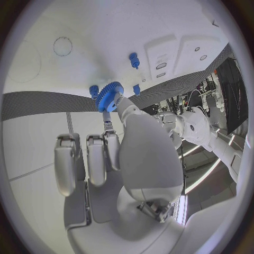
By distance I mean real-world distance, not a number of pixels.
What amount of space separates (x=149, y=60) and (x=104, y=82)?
101 mm

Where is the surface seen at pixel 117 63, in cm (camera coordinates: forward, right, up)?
(10.6, -1.2, 9.0)

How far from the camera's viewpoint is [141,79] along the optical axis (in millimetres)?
175

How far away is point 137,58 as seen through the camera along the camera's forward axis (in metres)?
0.095

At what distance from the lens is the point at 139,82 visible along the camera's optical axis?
0.628 ft

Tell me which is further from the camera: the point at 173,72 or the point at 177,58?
the point at 173,72

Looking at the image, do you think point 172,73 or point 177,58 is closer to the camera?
point 177,58

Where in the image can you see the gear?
[108, 96]

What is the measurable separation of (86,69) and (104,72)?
0.033m

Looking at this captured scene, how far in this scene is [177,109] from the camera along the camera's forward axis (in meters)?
0.590

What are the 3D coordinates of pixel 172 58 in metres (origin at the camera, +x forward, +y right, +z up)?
(0.101, 0.100, 0.114)

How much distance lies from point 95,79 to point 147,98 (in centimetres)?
32.5

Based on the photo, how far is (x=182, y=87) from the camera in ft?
1.003

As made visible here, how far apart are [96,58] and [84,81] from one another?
0.171 feet

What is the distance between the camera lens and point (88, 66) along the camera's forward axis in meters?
0.090

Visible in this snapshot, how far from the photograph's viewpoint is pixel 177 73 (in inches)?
6.15

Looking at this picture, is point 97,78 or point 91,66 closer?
point 91,66

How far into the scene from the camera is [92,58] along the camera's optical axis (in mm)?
81
